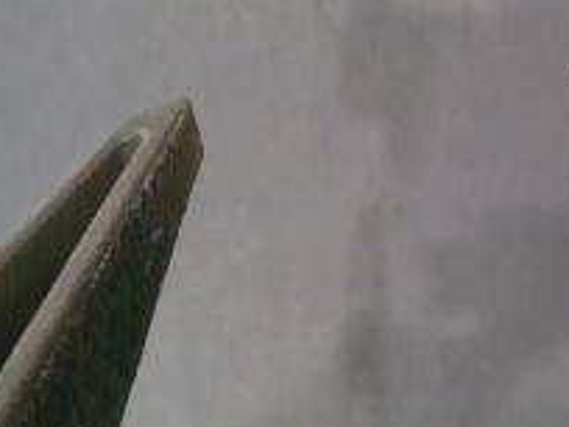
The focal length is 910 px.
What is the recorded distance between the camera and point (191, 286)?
13.00 inches

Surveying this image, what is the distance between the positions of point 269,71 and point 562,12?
0.303ft

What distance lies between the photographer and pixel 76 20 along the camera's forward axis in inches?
11.78

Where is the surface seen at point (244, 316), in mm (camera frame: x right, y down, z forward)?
(-12, 36, 329)

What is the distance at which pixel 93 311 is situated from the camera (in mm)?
98

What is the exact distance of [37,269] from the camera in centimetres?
10.3

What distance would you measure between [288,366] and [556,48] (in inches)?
5.89

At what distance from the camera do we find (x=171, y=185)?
0.124m

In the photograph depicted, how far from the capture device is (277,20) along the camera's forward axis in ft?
0.917

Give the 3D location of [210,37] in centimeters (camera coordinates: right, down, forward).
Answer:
(-2.1, -5.5, 28.8)

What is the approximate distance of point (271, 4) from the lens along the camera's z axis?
278mm

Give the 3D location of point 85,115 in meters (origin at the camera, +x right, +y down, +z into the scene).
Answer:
(-0.062, -0.032, 0.312)

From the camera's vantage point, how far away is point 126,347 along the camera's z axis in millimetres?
108

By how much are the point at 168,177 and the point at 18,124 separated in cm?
21.3

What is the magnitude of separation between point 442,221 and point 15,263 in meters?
0.206

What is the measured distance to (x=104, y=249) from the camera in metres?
0.101

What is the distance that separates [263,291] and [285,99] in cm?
7.1

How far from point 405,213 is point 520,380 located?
0.240 feet
